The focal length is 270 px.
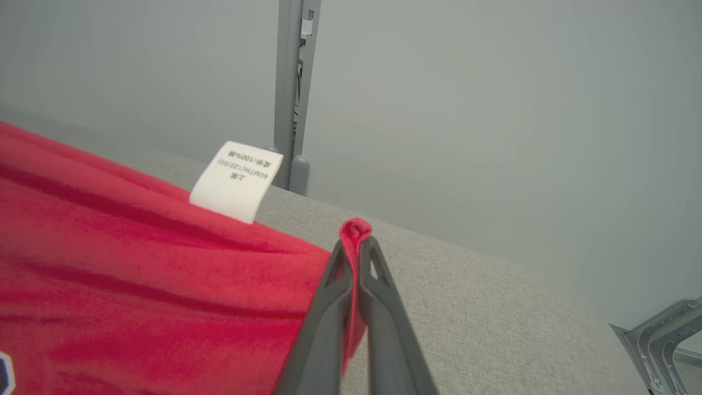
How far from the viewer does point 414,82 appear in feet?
1.460

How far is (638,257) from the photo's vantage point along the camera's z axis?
0.533 meters

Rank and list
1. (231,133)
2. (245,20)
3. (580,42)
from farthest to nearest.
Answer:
(231,133) → (245,20) → (580,42)

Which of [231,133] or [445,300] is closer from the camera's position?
[445,300]

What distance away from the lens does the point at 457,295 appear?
0.242m

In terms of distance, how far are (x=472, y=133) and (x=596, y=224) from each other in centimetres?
31.3

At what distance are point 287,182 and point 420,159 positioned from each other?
0.991ft

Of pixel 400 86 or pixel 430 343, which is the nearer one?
pixel 430 343

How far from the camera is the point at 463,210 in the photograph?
565 mm

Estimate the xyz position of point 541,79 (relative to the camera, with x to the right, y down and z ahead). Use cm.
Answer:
(28.7, -21.2, 40.2)

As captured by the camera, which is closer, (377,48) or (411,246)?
(411,246)

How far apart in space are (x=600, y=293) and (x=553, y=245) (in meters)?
0.192

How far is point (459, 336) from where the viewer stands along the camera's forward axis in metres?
0.209

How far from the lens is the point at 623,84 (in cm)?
37.9

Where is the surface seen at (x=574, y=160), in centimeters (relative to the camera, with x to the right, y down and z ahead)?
(38.3, -10.2, 45.8)

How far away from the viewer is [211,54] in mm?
489

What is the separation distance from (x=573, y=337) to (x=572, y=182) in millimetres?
356

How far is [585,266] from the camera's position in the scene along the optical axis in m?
0.576

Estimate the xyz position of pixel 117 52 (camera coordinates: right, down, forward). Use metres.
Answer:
(-0.469, -0.335, 0.520)

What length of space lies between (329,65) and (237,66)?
0.577 ft

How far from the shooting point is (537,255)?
23.13 inches

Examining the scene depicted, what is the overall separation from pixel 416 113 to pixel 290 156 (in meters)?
0.279

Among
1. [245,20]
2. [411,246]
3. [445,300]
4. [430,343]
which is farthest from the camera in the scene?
[245,20]
